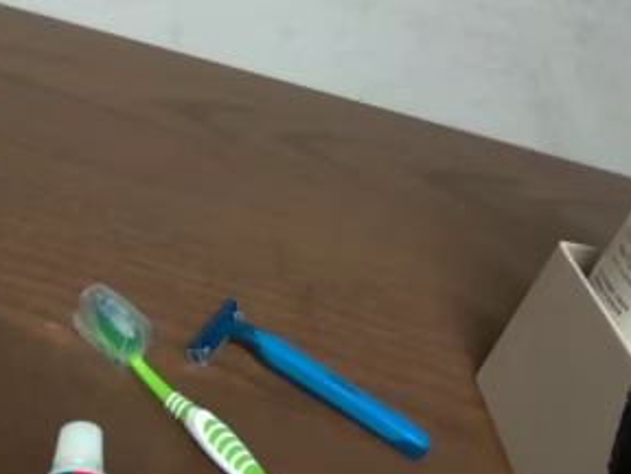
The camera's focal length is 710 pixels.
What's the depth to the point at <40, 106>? about 0.461 metres
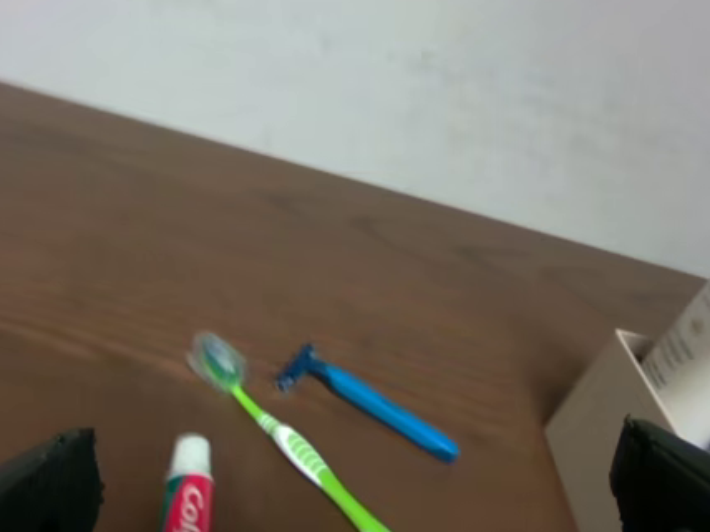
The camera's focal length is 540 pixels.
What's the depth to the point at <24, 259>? about 0.350 metres
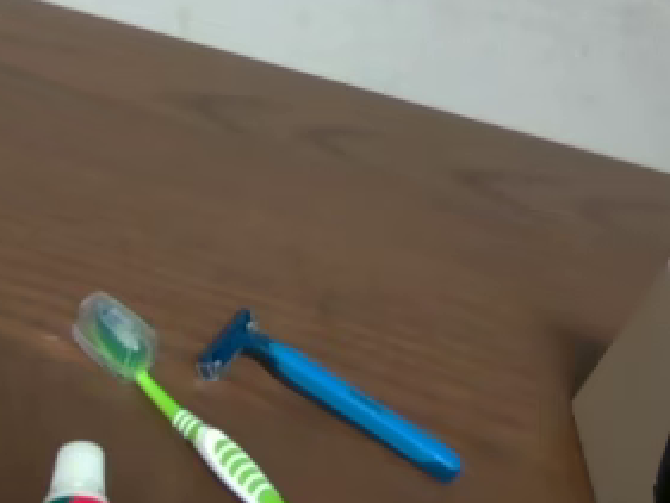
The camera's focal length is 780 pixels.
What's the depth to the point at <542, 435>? about 0.370 metres
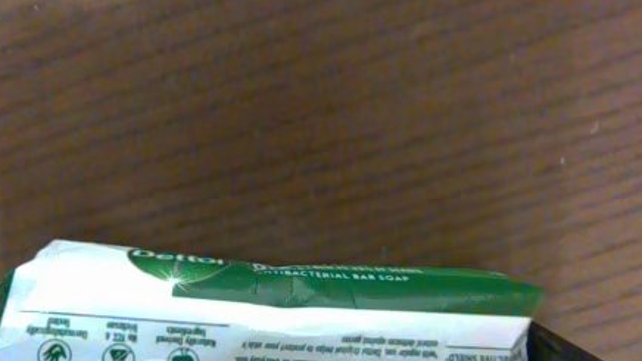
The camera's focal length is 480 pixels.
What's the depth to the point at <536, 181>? about 0.097 metres
